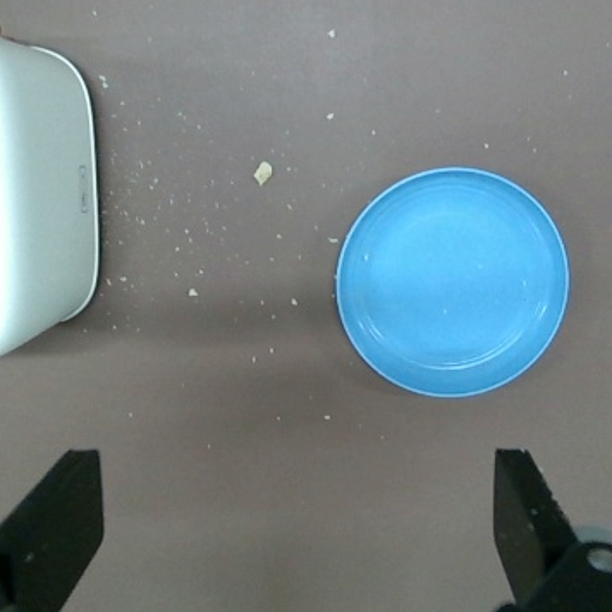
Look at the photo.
Would a small pan to the left move the blue plate at column 452, row 272 closer to the edge of the picture?
1: no 2: yes

2

Say someone nudges the blue plate at column 452, row 272 straight away from the middle of the picture. Would it slide left or right?
1: left 2: right

2

